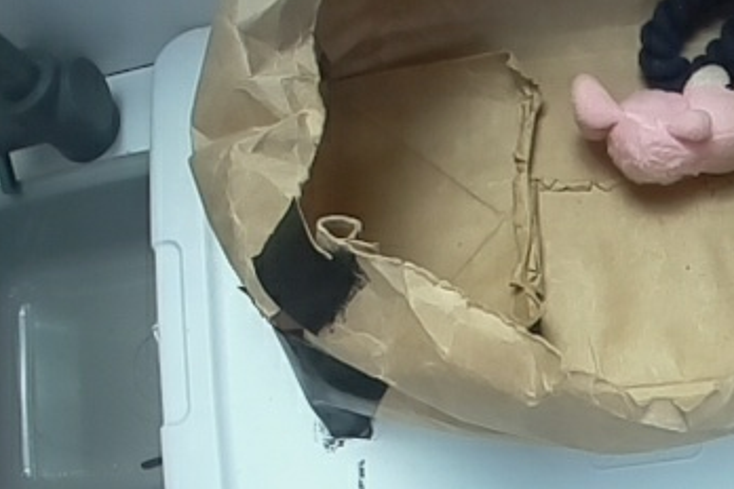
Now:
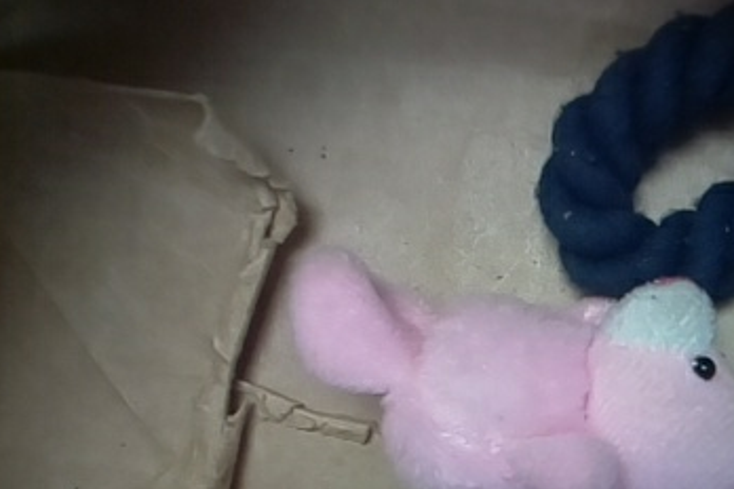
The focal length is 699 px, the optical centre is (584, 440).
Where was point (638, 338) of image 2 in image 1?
[700, 82]
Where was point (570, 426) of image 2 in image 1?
[686, 110]
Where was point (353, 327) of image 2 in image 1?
[597, 96]
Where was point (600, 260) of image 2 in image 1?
[672, 78]
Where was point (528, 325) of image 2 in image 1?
[657, 92]
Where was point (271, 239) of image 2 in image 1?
[533, 109]
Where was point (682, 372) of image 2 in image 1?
[721, 88]
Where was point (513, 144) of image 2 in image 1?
[621, 52]
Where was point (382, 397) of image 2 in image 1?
[614, 123]
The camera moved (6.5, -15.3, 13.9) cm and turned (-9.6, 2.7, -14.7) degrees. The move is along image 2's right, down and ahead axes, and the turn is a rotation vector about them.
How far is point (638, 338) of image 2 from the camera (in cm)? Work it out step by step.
Same point in image 1: (700, 82)
Lens distortion: too large to triangulate
Depth ≈ 10.7 cm
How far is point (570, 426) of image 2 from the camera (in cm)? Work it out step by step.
Same point in image 1: (686, 110)
Lens distortion: small
Without the rotation = (686, 110) rotated by (9.6, -2.7, 14.7) degrees = (764, -4)
Disparity in y = -4 - 426 = -430 px
Pixels from centre = -4 - 440 = -444 px
Depth = (focal length * move down - pixels from centre * move ahead) / disparity = (699 * (-15.3) - (-444) * 13.9) / (-430) = (-10694.7 - (-6171.6)) / (-430) = -4523.1 / (-430) = 10.5 cm
